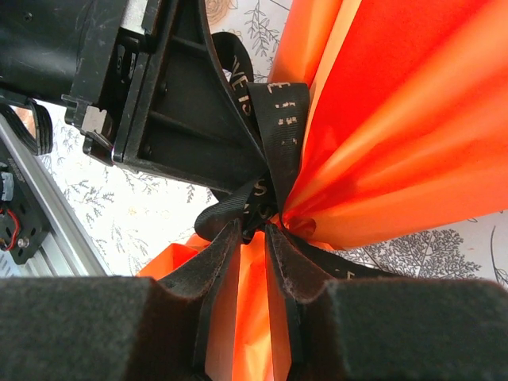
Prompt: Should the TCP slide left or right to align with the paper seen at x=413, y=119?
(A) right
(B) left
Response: (A)

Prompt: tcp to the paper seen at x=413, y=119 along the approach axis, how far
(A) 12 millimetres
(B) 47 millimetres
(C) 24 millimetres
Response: (C)

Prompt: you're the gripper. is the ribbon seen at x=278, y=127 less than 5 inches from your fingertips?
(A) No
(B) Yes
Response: (B)

